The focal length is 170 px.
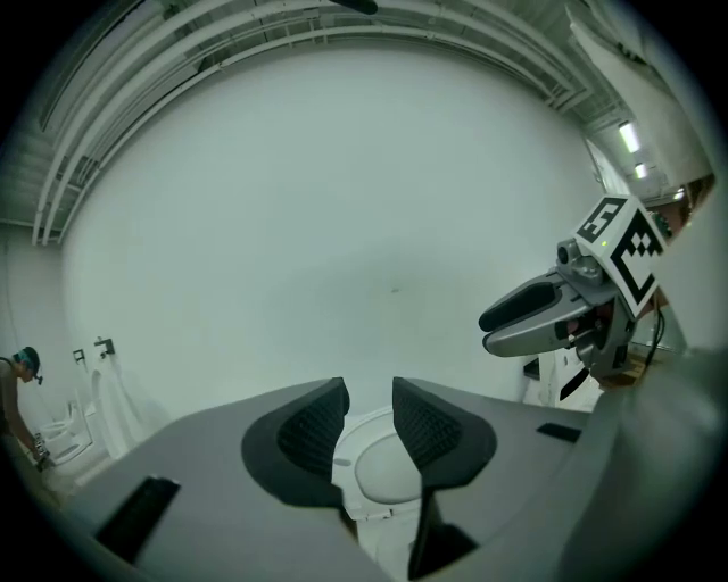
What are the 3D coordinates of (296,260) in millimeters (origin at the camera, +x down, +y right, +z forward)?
(-94, -217, 505)

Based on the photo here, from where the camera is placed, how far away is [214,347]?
47.9cm

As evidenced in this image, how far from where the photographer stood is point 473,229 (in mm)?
557

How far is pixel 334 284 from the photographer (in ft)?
1.70

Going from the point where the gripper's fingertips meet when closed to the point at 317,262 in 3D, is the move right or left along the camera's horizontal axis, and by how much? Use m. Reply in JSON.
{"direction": "left", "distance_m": 0.157}

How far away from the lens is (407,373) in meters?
0.54

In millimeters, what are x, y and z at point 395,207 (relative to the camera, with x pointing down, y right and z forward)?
(-278, 95, 529)

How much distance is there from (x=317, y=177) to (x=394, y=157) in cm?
28.3

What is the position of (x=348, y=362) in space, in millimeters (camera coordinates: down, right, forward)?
(227, -57, 525)

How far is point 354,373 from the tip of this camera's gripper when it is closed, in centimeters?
47.1

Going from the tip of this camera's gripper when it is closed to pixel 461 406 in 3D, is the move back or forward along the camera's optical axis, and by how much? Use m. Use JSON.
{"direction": "back", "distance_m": 0.052}

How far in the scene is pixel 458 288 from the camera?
1.823 feet

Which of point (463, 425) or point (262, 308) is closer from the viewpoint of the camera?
point (463, 425)

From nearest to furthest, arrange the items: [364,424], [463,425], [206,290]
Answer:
[463,425]
[364,424]
[206,290]

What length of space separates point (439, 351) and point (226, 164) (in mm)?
1071

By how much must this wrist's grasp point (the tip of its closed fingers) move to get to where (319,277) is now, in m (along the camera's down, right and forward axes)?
(-0.094, -0.153, 0.403)

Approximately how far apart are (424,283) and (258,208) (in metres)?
0.61

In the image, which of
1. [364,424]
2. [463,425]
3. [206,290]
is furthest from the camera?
[206,290]

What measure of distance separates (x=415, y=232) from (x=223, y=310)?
70.0 centimetres

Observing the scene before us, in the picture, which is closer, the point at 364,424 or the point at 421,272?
the point at 364,424

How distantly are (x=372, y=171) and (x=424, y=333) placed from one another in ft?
1.91

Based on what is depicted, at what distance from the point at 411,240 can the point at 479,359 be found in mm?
525

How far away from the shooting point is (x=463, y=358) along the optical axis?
564 mm

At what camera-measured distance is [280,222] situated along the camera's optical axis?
496 mm

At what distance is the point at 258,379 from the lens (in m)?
0.50

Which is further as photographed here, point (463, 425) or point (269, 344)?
point (269, 344)

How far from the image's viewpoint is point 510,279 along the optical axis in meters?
0.58
